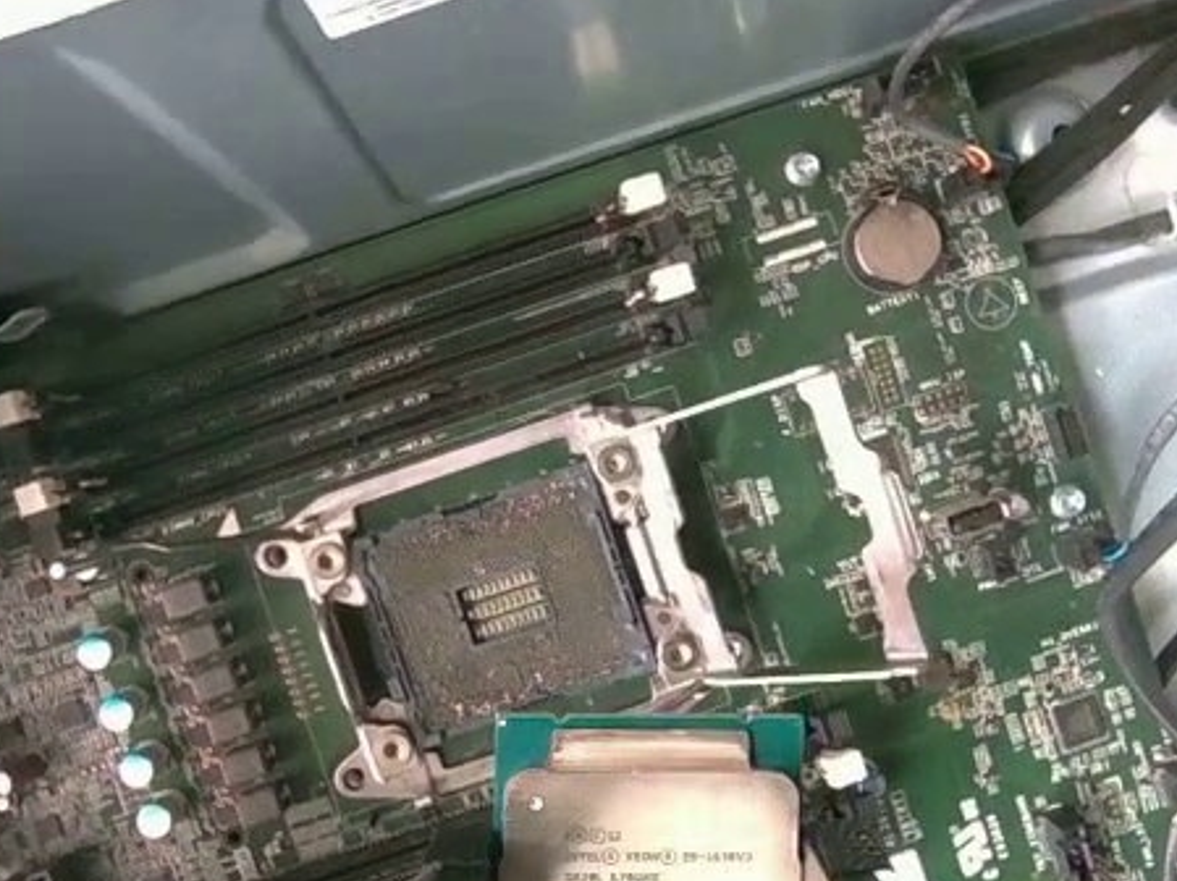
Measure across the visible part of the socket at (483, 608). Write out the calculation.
Actual size ≈ 8.5 cm
Endpoints: (334, 659), (680, 543)
Apparent size = sqrt((680 - 334)^2 + (659 - 543)^2) = 365 px
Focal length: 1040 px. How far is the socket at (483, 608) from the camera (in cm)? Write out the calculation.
Distance = focal length * actual size / apparent size = 1040 * 8.5 / 365 = 24.2 cm
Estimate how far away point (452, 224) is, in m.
0.244
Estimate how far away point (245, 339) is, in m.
0.244
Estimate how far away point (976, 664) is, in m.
0.249
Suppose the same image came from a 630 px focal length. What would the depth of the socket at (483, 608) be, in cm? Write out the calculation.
Distance = focal length * actual size / apparent size = 630 * 8.5 / 365 = 14.7 cm
